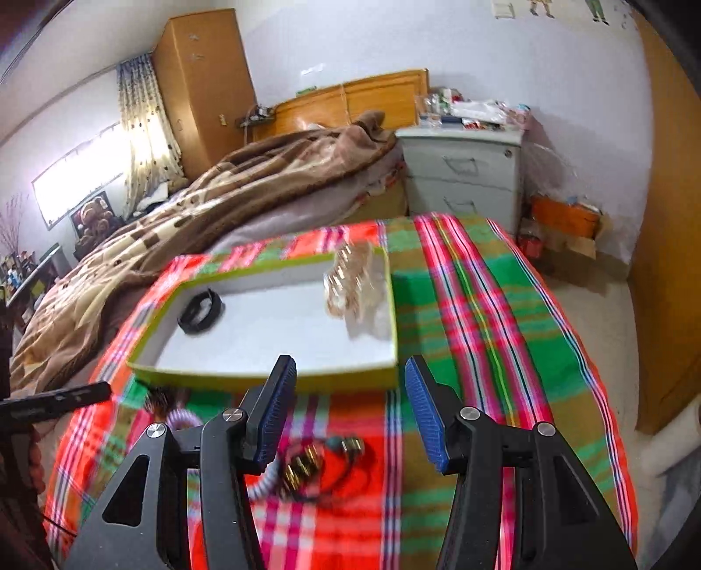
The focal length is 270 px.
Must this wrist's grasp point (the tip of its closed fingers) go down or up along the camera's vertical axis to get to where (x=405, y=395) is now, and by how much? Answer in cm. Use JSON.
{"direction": "down", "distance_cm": 3.4}

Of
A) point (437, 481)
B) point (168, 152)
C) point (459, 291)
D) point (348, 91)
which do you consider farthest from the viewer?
point (168, 152)

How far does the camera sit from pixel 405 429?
0.158 metres

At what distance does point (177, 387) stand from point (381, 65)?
153.7cm

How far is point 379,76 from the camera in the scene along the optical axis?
0.967 metres

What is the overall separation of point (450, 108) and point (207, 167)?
5.676 ft

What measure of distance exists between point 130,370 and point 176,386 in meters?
0.108

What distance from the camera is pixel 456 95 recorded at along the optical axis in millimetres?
867

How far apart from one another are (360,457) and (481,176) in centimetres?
79.1

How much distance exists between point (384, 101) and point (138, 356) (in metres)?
1.326

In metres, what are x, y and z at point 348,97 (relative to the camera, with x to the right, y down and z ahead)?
(0.002, -1.025, 1.133)

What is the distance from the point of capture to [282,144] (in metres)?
1.234

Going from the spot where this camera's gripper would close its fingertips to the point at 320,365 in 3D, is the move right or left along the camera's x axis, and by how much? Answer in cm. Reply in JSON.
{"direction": "left", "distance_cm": 2.4}

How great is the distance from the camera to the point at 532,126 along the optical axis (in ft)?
2.467

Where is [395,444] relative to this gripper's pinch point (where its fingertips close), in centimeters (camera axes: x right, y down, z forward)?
(2.9, 5.9, 2.2)

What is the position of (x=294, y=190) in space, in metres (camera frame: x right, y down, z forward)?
(-0.132, -0.255, 0.619)

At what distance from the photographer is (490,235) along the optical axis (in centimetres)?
31.1

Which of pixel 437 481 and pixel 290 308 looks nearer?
pixel 437 481

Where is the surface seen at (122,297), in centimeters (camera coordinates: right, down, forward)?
(-48.3, 0.6, 42.8)

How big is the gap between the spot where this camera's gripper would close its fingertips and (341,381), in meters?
0.051

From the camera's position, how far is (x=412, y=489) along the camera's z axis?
0.126 meters

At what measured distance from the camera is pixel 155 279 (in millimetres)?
472

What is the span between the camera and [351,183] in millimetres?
713

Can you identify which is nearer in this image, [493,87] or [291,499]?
[291,499]

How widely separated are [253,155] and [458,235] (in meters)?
1.318

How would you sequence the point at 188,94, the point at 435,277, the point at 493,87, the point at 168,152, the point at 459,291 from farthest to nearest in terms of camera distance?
1. the point at 168,152
2. the point at 188,94
3. the point at 493,87
4. the point at 435,277
5. the point at 459,291
